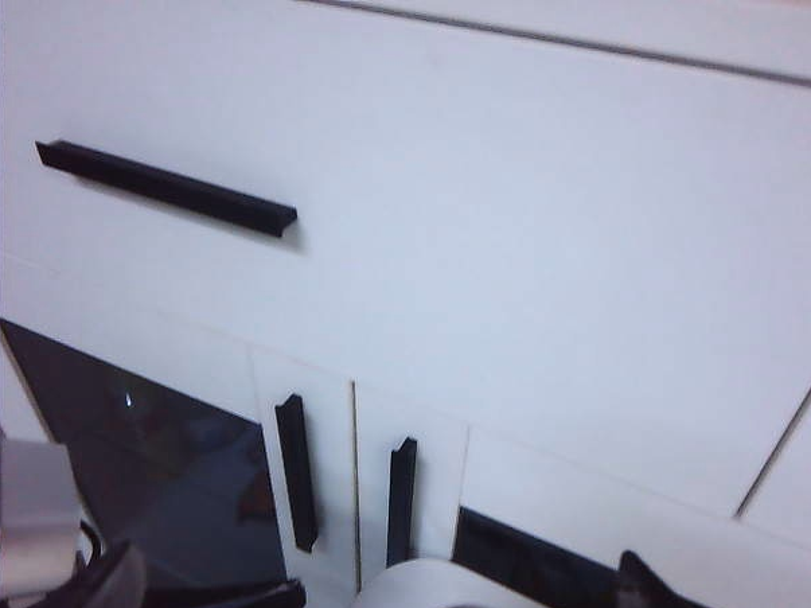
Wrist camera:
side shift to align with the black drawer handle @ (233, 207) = left 0.086 m
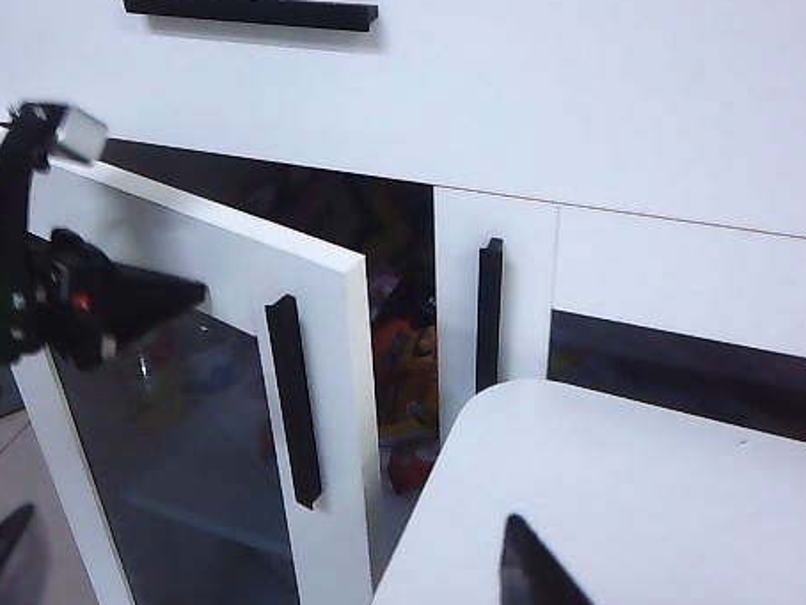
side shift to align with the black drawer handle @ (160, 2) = left 0.099 m
